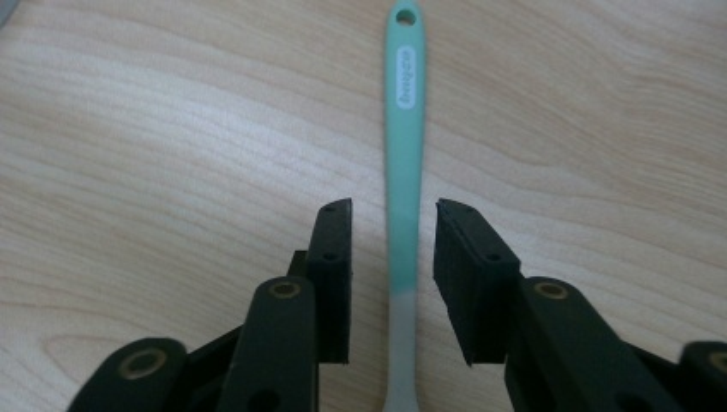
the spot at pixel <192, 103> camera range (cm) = 14.1
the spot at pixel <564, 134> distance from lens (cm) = 14.4
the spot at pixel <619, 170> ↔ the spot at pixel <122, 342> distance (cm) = 19.5
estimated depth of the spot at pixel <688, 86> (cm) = 14.8
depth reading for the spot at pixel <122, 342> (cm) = 13.2
